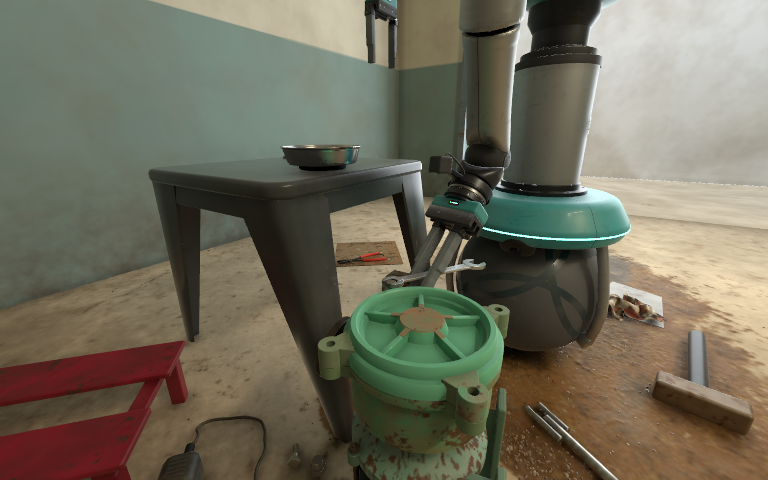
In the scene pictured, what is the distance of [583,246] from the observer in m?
0.59

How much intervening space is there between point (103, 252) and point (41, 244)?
0.549 ft

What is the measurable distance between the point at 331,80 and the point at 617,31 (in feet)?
11.05

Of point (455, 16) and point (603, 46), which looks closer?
point (455, 16)

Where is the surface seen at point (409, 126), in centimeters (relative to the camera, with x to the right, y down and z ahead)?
(21.2, -94.3, 266.5)

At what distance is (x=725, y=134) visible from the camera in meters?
3.17

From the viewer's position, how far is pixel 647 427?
0.60 m

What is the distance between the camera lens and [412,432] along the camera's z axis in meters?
0.29

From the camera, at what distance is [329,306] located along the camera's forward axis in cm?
53.4

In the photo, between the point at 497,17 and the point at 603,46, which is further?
the point at 603,46

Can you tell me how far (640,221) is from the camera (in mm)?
1952

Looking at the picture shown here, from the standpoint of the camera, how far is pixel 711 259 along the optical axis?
1.37 metres

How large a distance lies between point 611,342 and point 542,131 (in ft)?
1.95

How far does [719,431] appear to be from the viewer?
1.931 feet

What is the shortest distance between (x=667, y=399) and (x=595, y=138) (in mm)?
3958

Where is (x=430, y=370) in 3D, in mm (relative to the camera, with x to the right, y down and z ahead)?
(40, 111, 273)

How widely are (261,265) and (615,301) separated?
127.5 cm

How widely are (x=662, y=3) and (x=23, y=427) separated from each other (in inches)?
199.44

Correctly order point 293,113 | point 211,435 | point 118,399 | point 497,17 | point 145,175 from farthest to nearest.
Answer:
point 293,113
point 145,175
point 118,399
point 211,435
point 497,17

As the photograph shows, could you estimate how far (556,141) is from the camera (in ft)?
2.06

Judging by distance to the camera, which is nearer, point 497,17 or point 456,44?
point 497,17

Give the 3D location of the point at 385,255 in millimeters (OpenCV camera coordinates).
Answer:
(7, 69, 1437)

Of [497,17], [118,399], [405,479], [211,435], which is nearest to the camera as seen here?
[405,479]
